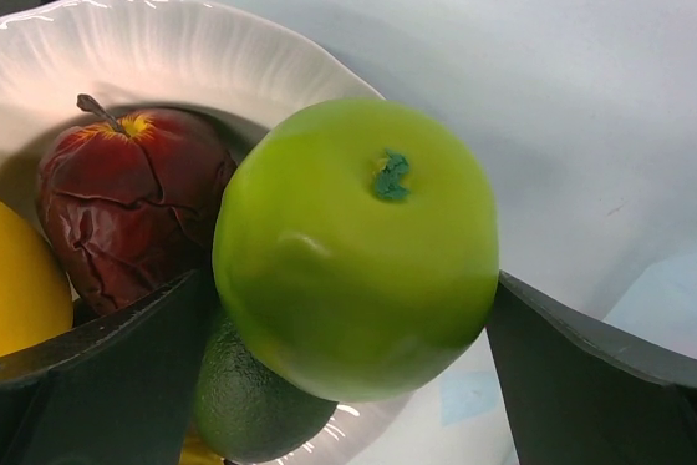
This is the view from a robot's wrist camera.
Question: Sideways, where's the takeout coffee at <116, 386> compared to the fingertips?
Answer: Not visible

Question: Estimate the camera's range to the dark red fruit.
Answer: 12.9 cm

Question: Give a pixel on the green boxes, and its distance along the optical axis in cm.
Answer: Not visible

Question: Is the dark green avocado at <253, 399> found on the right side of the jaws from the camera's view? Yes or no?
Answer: No

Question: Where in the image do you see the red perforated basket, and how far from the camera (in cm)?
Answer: Not in view

